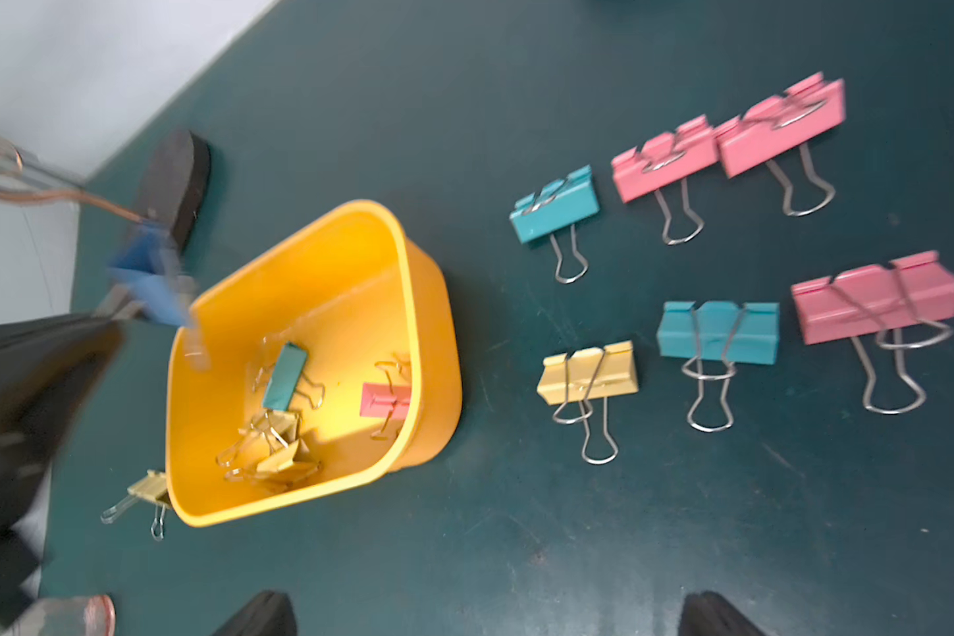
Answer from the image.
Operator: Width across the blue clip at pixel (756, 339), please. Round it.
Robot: 3cm
